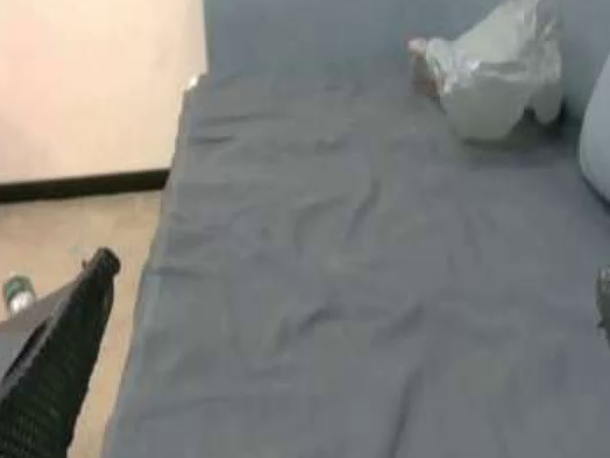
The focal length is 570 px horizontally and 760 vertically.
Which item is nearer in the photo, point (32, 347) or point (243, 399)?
point (32, 347)

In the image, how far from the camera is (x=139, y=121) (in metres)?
1.589

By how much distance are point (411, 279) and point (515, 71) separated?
1.053 ft

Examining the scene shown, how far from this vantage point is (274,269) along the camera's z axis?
1.848 feet

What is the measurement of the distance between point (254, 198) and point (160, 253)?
0.156 metres

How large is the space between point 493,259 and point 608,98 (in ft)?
0.844

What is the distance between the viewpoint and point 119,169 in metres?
1.619

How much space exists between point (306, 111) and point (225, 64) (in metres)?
0.460

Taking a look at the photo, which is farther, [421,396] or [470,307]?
[470,307]

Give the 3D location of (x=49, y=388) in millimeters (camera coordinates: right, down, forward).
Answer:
(-45, 21, 99)

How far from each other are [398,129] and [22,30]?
1.061 meters

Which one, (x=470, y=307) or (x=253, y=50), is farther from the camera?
(x=253, y=50)

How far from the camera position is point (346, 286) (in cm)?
53.7

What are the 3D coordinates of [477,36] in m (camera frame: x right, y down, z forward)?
(0.243, -0.200, 0.804)

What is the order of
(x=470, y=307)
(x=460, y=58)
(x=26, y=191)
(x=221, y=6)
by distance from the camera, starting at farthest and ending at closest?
(x=26, y=191) > (x=221, y=6) > (x=460, y=58) > (x=470, y=307)

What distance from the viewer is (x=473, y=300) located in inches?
20.31

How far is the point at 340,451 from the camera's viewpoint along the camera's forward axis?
1.201 ft

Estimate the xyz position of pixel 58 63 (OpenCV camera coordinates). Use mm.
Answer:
(-640, -320, 1519)

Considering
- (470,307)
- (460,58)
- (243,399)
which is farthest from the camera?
(460,58)

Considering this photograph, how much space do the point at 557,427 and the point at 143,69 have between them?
1377mm

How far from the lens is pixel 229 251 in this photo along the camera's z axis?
0.596 m

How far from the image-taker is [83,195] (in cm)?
162.6

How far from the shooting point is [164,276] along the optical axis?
0.556 meters
